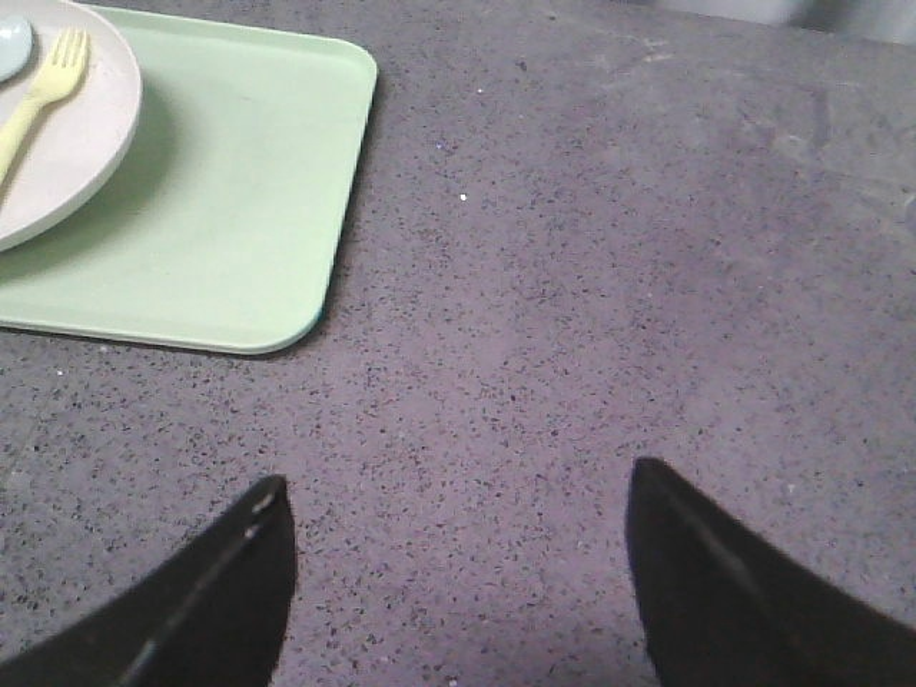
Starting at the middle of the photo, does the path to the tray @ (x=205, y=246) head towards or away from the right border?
away from
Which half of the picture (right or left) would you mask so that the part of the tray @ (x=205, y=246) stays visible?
right
